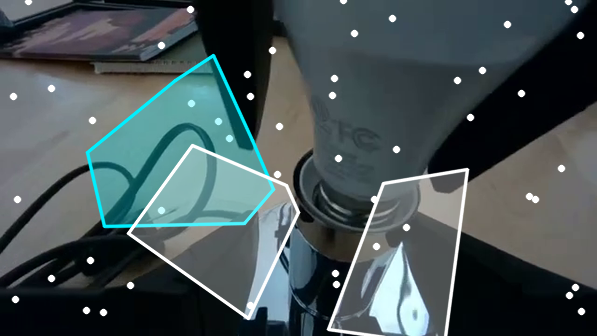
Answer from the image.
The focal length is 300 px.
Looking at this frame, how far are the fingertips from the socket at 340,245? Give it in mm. 19mm
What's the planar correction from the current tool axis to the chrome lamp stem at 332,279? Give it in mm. Right 1mm and down 18mm
